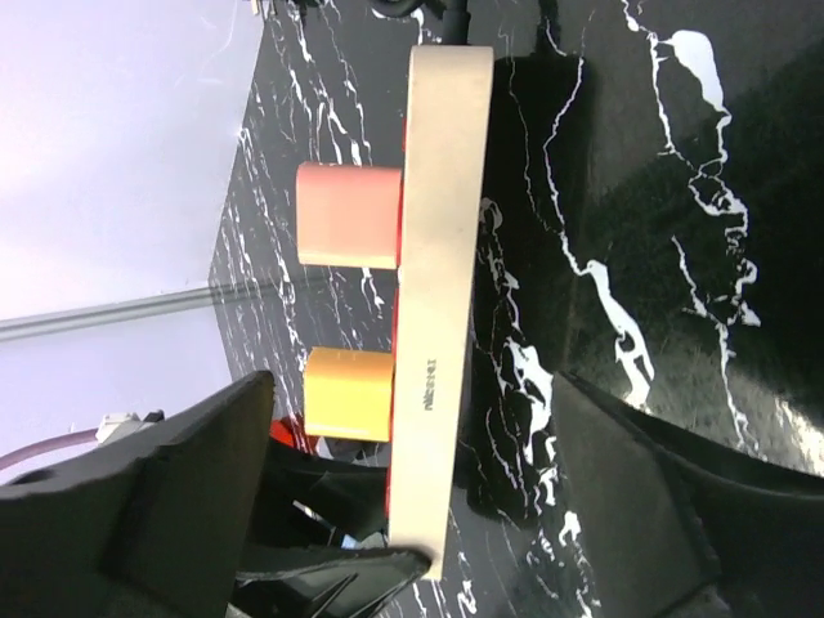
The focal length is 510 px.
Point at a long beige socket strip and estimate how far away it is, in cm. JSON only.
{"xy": [451, 77], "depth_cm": 16.6}
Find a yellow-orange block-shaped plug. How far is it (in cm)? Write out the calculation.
Pixel: (348, 383)
Edges: (344, 438), (350, 350)
Size in the image = √((350 - 344)² + (438 - 350)²) = 88 px
Actual size ≈ 4.2 cm
Depth = focal length × actual size / size in the image = 510 × 4.2 / 88 = 24.3 cm
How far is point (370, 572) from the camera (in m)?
0.24
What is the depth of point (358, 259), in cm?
21.1
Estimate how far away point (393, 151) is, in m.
0.28
